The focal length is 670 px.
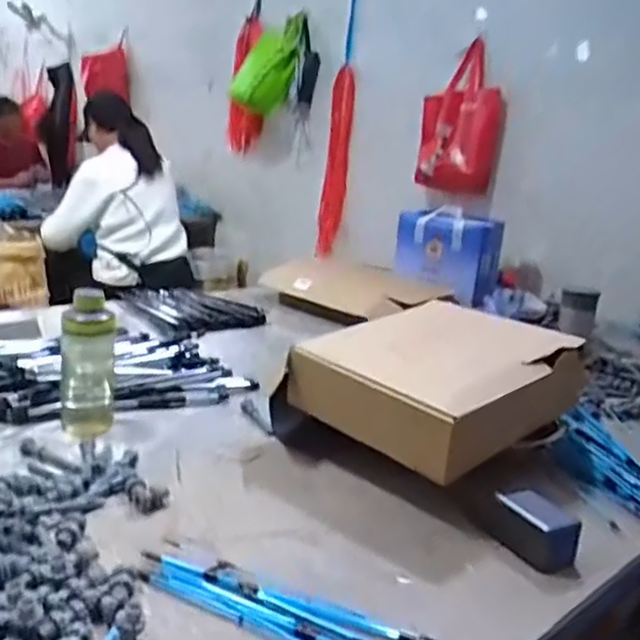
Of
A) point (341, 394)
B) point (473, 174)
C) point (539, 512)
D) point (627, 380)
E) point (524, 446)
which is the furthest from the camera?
point (473, 174)

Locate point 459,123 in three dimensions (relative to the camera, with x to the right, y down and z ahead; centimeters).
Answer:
(34.3, -48.4, 165.3)

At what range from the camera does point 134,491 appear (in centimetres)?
74.4

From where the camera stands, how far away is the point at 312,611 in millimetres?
591

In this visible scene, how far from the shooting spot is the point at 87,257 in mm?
2273

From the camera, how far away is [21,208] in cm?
224.9

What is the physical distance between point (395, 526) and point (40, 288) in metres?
1.645

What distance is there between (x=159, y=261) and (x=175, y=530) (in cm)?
151.1

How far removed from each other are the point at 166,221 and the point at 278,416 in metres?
1.290

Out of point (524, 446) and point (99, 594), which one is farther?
point (524, 446)

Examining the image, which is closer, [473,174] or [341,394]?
[341,394]

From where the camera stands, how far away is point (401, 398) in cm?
74.7

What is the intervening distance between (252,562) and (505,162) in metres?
1.953

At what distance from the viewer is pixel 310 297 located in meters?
1.494

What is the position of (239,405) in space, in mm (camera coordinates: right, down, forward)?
(-119, 128, 1001)

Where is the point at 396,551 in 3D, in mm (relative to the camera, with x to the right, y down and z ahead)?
(85, 256, 744)

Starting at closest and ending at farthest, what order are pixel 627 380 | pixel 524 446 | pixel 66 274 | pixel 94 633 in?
1. pixel 94 633
2. pixel 524 446
3. pixel 627 380
4. pixel 66 274

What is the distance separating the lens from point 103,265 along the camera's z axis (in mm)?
2053

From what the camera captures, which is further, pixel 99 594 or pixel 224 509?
pixel 224 509

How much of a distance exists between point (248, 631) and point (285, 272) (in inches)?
43.84

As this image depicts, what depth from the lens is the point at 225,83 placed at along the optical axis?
99.41 inches

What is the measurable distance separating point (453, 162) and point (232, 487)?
116.0 centimetres

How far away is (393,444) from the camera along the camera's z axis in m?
0.762
